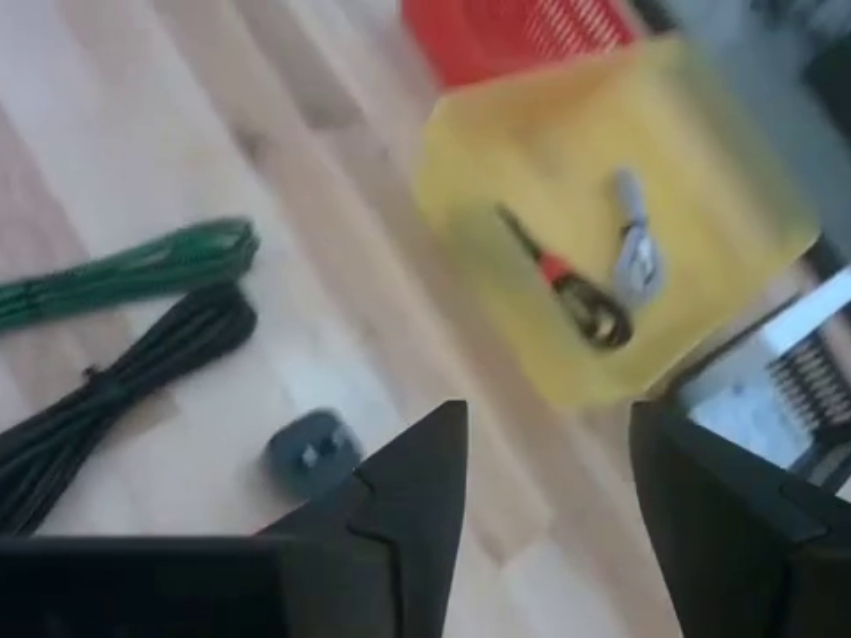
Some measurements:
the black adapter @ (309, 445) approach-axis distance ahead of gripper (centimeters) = 10.9
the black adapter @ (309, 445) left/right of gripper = left
